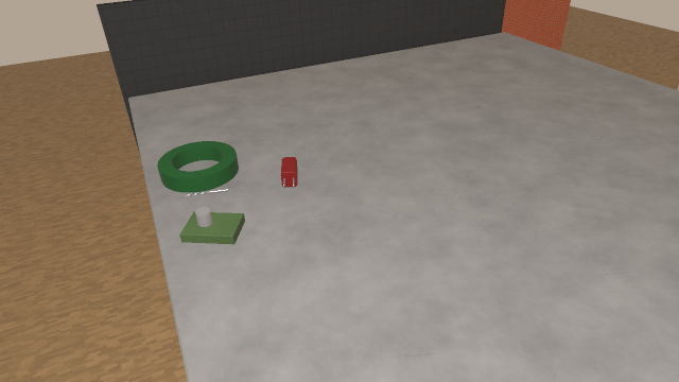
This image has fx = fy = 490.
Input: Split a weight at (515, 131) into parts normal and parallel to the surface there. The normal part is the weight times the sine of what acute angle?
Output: 90°
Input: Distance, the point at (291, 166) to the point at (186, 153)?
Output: 0.18 m
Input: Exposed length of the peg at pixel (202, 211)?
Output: 0.02 m
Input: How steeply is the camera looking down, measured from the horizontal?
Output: 33°
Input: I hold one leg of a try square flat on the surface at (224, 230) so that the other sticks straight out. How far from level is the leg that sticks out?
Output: 88°
